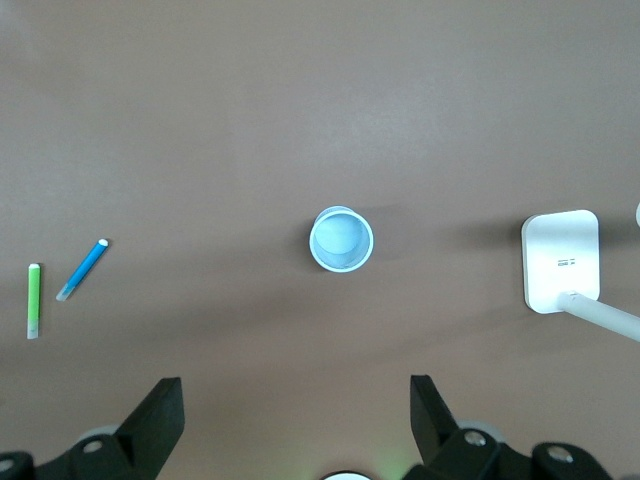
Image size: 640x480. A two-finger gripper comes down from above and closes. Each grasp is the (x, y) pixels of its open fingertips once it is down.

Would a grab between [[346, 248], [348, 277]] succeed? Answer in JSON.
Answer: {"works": true}

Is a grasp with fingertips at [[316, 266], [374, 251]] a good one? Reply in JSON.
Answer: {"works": true}

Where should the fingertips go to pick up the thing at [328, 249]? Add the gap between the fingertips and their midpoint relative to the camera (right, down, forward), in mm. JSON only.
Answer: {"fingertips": [[338, 205], [339, 248]], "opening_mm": 66, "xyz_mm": [25, -22, 589]}

